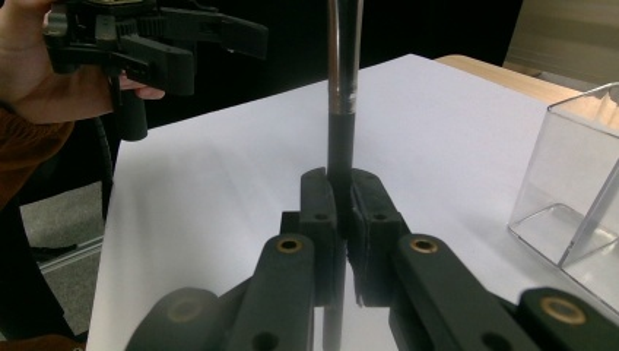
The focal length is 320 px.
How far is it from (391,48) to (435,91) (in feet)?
1.939

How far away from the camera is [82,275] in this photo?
45.62 inches

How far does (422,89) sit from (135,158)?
39.6 cm

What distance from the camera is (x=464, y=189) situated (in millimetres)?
280

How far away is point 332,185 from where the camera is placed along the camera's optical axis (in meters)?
0.082

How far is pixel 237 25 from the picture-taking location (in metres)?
0.244

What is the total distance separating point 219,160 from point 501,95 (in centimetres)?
36.0

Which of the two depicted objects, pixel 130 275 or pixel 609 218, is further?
pixel 130 275

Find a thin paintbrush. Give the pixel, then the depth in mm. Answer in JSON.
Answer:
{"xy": [343, 88], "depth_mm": 72}

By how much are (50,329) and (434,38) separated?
113.9 centimetres

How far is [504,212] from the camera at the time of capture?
0.253 m

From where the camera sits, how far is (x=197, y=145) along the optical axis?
40.7 centimetres

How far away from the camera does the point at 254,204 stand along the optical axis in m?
0.303

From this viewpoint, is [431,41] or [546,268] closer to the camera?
[546,268]

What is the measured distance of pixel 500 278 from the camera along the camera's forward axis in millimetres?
210

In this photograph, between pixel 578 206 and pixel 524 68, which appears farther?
pixel 524 68

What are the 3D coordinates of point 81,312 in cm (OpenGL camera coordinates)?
(-75.2, -45.4, -103.8)

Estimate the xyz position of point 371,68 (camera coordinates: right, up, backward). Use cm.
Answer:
(10.6, 17.9, -53.4)
